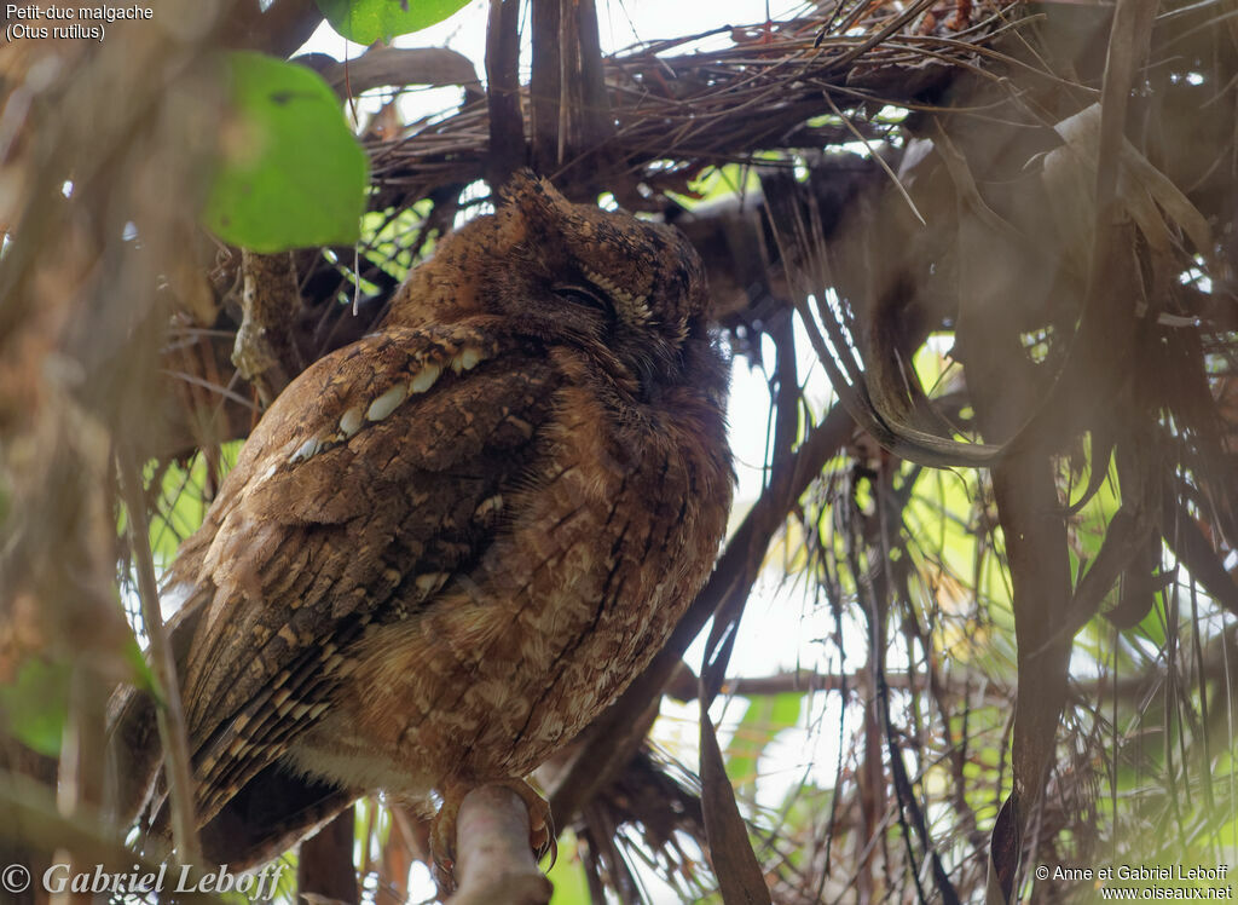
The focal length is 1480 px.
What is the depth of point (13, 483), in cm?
20.3
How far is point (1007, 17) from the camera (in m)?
0.371
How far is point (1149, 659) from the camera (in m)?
0.376
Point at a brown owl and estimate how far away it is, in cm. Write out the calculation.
Pixel: (450, 529)
Edges: (202, 841), (687, 246)
Apparent size = sqrt((687 - 202)^2 + (841 - 246)^2) = 768 px
Physical size ≈ 18.5 cm
Depth = focal length * physical size / apparent size = 1480 * 18.5 / 768 = 35.7 cm
